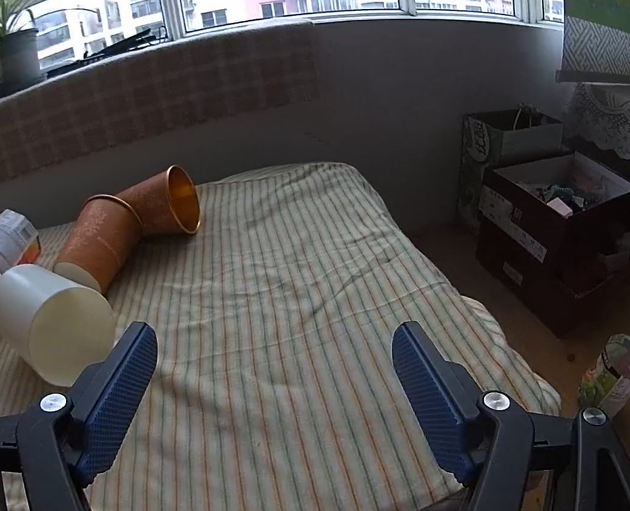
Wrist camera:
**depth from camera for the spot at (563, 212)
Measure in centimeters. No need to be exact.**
Roughly 47 centimeters from the viewpoint.

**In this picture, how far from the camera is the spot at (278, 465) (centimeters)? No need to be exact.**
Maybe 17 centimeters.

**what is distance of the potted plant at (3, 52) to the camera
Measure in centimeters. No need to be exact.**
The potted plant at (3, 52) sits about 40 centimeters away.

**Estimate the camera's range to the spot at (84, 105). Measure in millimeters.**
The spot at (84, 105) sits about 435 millimeters away.

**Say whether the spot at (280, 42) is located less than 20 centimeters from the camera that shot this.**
no

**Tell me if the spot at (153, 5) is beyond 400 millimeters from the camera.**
yes

